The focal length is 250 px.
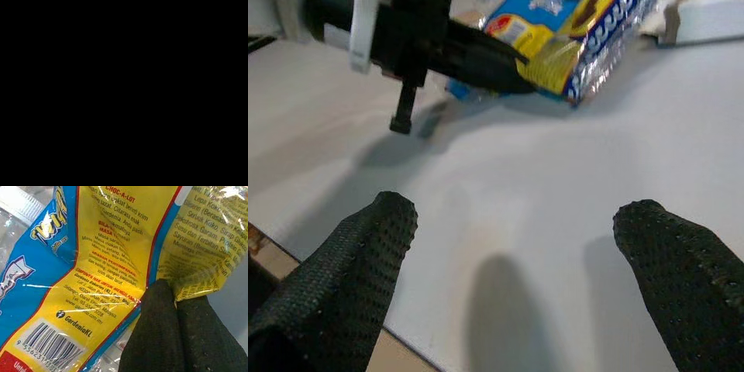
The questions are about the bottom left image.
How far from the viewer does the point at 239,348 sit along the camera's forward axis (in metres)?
0.06

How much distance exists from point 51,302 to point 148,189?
0.06 meters

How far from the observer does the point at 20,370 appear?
108 mm

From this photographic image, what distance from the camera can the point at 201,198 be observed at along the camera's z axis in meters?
0.07

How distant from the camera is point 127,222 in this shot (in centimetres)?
8.9

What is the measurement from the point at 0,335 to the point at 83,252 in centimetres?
5.0

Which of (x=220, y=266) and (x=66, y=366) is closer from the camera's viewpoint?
(x=220, y=266)

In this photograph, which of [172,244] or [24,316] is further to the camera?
[24,316]

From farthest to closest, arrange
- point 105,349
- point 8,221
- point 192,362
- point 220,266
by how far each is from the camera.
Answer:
point 8,221
point 105,349
point 220,266
point 192,362

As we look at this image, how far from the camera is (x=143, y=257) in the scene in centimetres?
9.4

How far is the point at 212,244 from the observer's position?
3.03 inches

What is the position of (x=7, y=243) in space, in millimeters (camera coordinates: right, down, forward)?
(-64, -20, 145)

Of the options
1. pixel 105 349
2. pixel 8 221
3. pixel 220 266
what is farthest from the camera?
pixel 8 221

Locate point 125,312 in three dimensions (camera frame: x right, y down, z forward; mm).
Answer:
(1, 14, 104)

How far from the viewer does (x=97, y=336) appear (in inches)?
4.16

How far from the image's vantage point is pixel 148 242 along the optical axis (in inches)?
3.47

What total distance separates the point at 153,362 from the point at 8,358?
0.250 feet

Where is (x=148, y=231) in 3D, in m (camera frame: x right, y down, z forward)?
(0.009, -0.016, 0.086)

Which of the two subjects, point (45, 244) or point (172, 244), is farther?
point (45, 244)

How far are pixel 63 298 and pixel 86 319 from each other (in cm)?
1.4

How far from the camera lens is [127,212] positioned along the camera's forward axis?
86mm
